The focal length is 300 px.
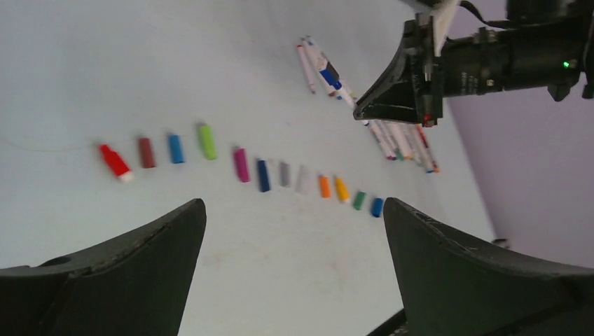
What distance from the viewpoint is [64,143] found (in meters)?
0.27

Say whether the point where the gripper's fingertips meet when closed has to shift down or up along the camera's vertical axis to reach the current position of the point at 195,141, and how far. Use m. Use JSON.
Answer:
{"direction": "up", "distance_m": 0.049}

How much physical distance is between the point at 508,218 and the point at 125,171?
86.4 centimetres

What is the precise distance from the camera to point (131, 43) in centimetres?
33.7

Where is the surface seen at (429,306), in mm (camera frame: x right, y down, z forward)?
(43, 45, 98)

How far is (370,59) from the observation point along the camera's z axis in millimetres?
632

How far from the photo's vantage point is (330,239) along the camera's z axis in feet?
1.42

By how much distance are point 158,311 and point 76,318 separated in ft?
0.13

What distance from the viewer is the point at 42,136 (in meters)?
0.27

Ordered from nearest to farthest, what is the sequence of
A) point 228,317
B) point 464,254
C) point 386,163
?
point 464,254 < point 228,317 < point 386,163

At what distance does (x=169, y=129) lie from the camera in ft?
1.10

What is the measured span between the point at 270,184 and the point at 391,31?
1.805 feet

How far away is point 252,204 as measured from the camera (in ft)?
1.22

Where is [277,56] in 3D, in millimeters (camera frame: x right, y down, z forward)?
(-34, -176, 471)

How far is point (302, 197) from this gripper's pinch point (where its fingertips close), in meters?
0.27

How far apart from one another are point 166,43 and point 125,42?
4.6cm

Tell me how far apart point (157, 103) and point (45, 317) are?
1.042 feet

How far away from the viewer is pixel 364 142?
539 mm

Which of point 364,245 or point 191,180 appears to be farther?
point 364,245

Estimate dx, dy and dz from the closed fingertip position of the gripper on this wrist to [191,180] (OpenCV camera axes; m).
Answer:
(-0.117, -0.005, 0.186)

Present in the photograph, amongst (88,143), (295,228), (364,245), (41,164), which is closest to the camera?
(41,164)

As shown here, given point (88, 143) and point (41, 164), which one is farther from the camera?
point (88, 143)

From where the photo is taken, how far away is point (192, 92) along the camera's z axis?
366 mm

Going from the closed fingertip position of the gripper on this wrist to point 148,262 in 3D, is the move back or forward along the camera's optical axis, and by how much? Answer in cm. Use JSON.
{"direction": "back", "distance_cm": 5.8}

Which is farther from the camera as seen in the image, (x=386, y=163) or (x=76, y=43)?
(x=386, y=163)

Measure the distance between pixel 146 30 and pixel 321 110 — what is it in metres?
0.27

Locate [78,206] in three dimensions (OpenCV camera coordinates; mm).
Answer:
(-198, 34, 268)
